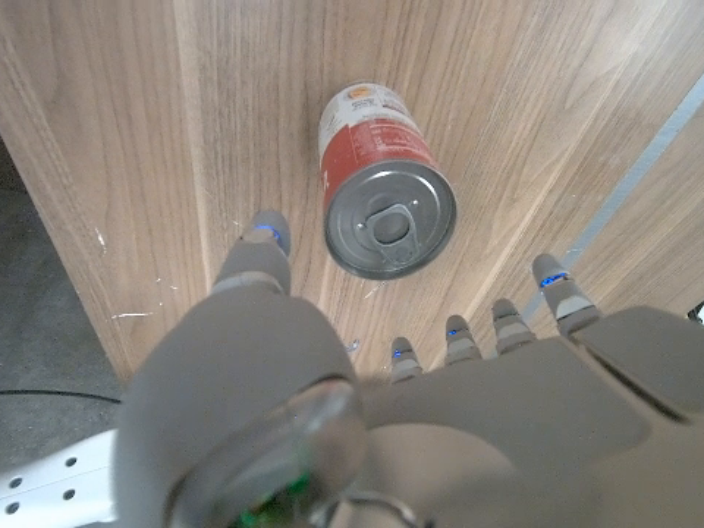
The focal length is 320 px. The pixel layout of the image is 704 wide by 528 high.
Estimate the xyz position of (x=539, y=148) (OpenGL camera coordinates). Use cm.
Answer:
(14.8, 8.3, -25.3)

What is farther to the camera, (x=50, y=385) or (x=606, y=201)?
(x=50, y=385)

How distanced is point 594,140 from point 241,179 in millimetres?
277

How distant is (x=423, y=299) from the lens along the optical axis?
0.355 metres

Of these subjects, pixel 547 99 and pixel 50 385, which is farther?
pixel 50 385

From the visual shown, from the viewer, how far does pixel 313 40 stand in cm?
19.8

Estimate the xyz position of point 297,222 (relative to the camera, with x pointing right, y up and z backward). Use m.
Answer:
(-0.045, 0.031, -0.276)

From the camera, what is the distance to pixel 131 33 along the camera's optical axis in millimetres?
190

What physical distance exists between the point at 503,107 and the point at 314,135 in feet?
0.445

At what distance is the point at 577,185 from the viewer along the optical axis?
0.915ft

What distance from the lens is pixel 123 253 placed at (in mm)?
281

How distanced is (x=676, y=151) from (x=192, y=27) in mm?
373

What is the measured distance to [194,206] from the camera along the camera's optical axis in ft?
0.849

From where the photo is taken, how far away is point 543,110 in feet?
0.771

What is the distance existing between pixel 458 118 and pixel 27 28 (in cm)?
25.1

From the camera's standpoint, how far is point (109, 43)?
19.2 centimetres

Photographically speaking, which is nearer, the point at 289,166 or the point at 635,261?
the point at 289,166

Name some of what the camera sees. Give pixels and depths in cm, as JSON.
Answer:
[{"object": "can", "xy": [383, 182], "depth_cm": 14.9}]
